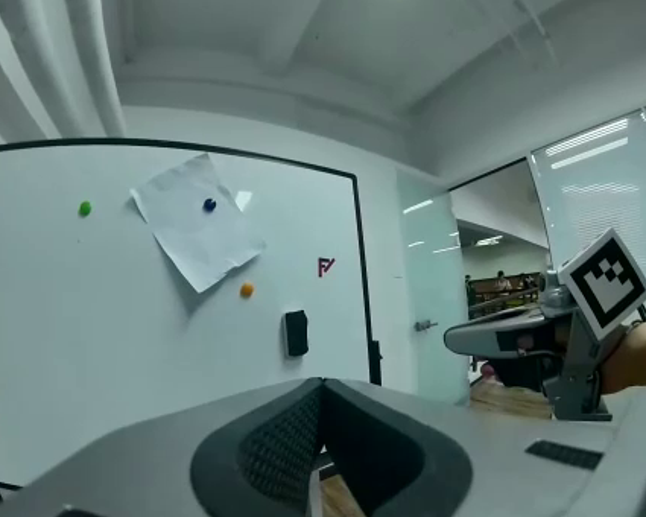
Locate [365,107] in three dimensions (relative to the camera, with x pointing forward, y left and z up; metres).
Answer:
(2.237, -0.459, 1.653)

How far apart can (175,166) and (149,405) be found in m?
0.564

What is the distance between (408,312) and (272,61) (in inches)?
98.84

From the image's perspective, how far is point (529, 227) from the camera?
1.818m

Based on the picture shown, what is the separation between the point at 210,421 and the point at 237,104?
6.683 ft

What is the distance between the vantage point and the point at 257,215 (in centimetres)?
59.6

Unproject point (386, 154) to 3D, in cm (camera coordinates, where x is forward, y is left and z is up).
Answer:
(223.7, -66.1, 108.9)

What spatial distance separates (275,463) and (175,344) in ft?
1.666

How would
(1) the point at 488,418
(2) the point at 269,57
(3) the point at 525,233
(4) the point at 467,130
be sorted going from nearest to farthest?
(1) the point at 488,418 < (2) the point at 269,57 < (3) the point at 525,233 < (4) the point at 467,130

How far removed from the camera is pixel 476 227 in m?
2.338

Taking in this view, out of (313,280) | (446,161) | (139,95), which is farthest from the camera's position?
(446,161)

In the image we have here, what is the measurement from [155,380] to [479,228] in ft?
9.709

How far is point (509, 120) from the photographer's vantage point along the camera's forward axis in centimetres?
166.8

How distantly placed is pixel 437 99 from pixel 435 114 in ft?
0.659

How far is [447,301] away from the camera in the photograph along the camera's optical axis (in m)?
2.062

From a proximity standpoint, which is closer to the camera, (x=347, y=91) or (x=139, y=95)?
(x=139, y=95)

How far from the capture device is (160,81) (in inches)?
49.85

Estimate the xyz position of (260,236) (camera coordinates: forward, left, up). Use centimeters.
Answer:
(58.0, 16.1, 5.7)

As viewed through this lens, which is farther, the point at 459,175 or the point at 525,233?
the point at 459,175

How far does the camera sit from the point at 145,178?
463 millimetres

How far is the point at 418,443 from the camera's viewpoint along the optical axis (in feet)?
0.174

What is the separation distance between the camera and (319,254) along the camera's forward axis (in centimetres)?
66.9

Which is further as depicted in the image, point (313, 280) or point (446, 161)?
point (446, 161)
